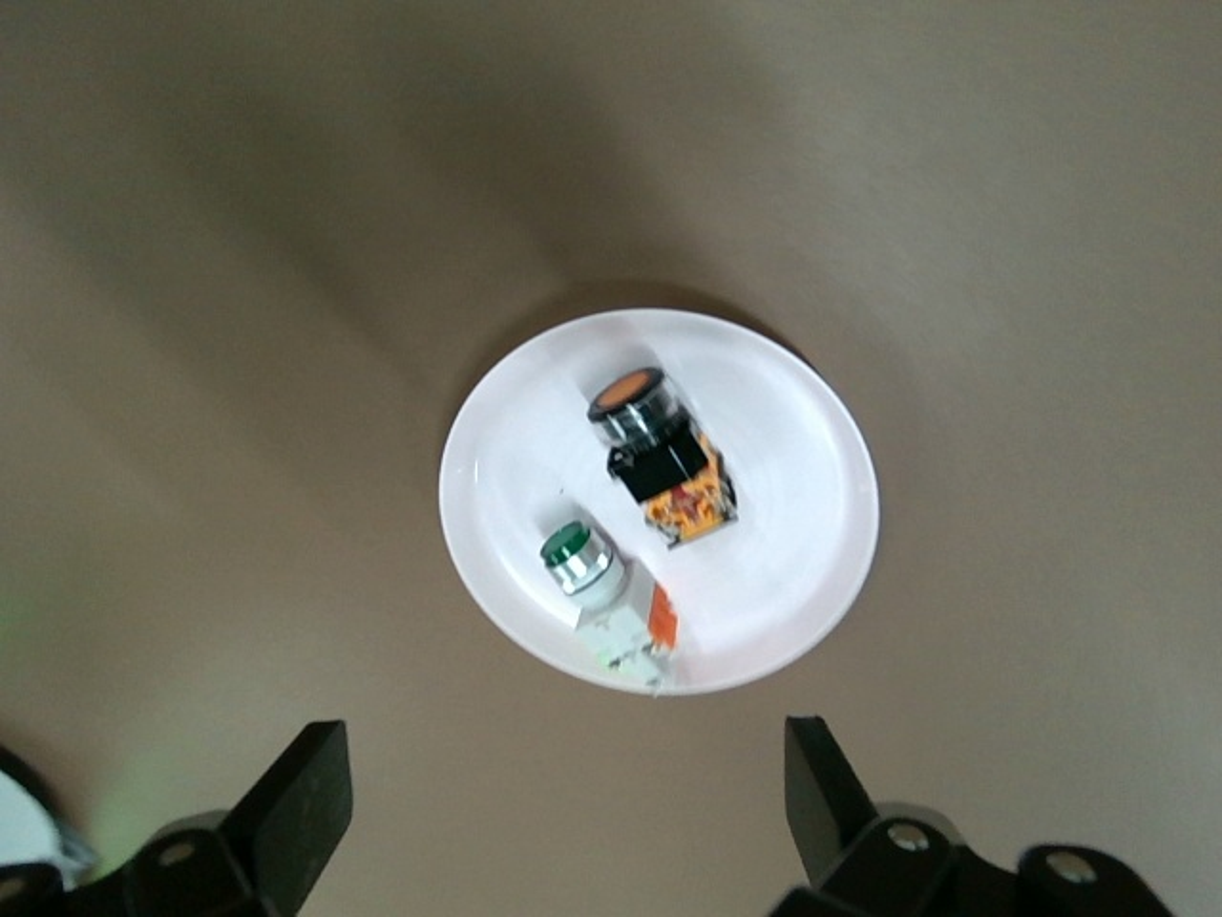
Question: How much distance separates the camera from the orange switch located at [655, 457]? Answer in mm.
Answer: 284 millimeters.

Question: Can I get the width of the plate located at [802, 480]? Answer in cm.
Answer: 18.6 centimeters.

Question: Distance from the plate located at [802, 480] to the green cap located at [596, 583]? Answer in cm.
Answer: 9.7 centimeters.

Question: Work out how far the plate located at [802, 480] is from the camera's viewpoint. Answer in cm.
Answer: 30.7 centimeters.

